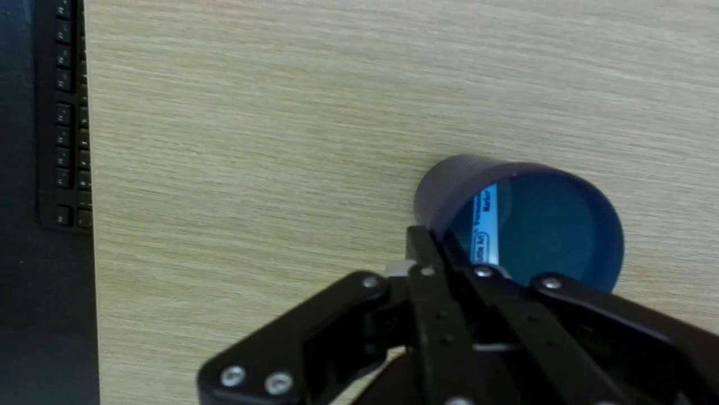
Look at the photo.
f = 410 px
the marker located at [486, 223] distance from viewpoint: 0.183 meters.
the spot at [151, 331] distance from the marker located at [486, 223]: 0.235 meters.
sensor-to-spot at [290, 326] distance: 0.100 meters.
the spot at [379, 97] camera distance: 0.235 meters.
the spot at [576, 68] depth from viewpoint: 0.231 meters.
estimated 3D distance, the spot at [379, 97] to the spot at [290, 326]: 0.165 meters.
